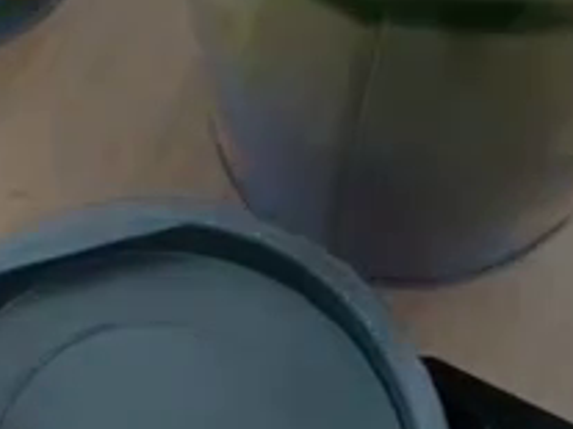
I want to know how far the silver-topped can seen at (388, 92) is from the camera.
(a) 8.8 centimeters (b) 5.1 centimeters
a

I want to know how far the surface at (40, 70) is from the camera.
(a) 11.0 centimeters (b) 16.3 centimeters
b

I want to know how far the surface at (195, 164) is from the camera.
(a) 8.1 centimeters (b) 4.1 centimeters (c) 15.7 centimeters
c

I want to know how far the surface at (416, 134) is from the camera.
(a) 4.6 centimeters (b) 20.2 centimeters (c) 9.6 centimeters
c

I want to know how far the surface at (333, 29) is from the camera.
(a) 2.1 centimeters (b) 1.1 centimeters (c) 4.0 centimeters (d) 7.9 centimeters
d

I want to know how far the surface at (491, 366) is from the camera.
(a) 14.8 centimeters (b) 9.3 centimeters
a

